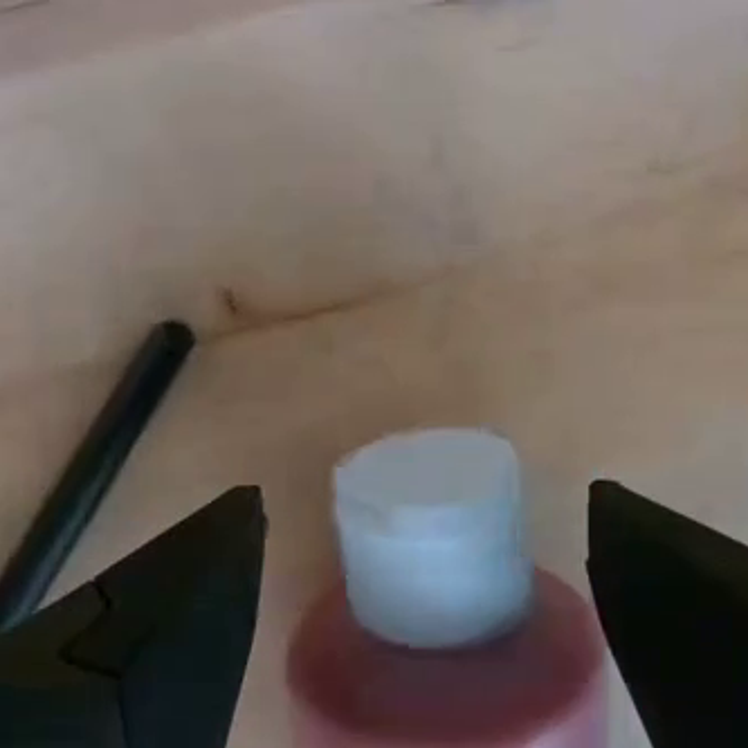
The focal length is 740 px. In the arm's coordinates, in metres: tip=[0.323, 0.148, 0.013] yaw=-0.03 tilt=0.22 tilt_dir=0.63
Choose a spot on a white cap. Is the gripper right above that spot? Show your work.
White cap: at (430, 484)
Spot straight below the gripper: (442, 524)
Offset right in the image: about -0.003 m
Offset up in the image: about 0.008 m
Image right, in the arm's axes = (cos(yaw), sin(yaw)) = (cos(-0.03), sin(-0.03)) = (1.000, -0.030)
Image up, in the arm's axes = (-sin(yaw), cos(yaw)) = (0.030, 1.000)
Move = offset right * image right + offset up * image up = -0.003 * (1.000, -0.030) + 0.008 * (0.030, 1.000) = (-0.003, 0.008) m
Goal = tip + move = (0.323, 0.148) + (-0.003, 0.008) = (0.320, 0.156) m
Length of the move = sqrt((-0.003)^2 + 0.008^2) = 0.009 m
Lined up (within 0.02 m)? 0.009 < 0.02, so yes
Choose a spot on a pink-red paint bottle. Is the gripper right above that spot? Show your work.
Pink-red paint bottle: at (445, 652)
Spot straight below the gripper: (442, 524)
Offset right in the image: about -0.001 m
Offset up in the image: about -0.016 m
Image right, in the arm's axes = (cos(yaw), sin(yaw)) = (cos(-0.03), sin(-0.03)) = (1.000, -0.030)
Image up, in the arm's axes = (-sin(yaw), cos(yaw)) = (0.030, 1.000)
Move = offset right * image right + offset up * image up = -0.001 * (1.000, -0.030) + (-0.016) * (0.030, 1.000) = (-0.001, -0.016) m
Goal = tip + move = (0.323, 0.148) + (-0.001, -0.016) = (0.322, 0.132) m
Length of the move = sqrt((-0.001)^2 + (-0.016)^2) = 0.016 m
Lined up (within 0.02 m)? 0.016 < 0.02, so yes
